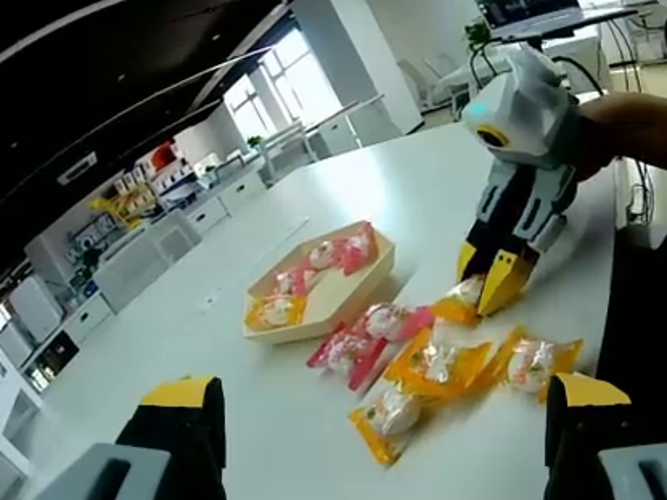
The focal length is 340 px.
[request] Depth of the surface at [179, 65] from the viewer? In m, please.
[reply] Estimated at 4.160 m.
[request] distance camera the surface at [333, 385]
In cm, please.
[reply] I'd estimate 28.0 cm.
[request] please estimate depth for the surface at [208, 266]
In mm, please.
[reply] 833 mm or so.
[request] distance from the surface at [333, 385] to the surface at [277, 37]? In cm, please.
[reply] That's roughly 572.0 cm.
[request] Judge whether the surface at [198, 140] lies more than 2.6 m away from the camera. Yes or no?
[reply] Yes.
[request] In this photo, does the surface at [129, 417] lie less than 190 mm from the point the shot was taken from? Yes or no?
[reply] No.
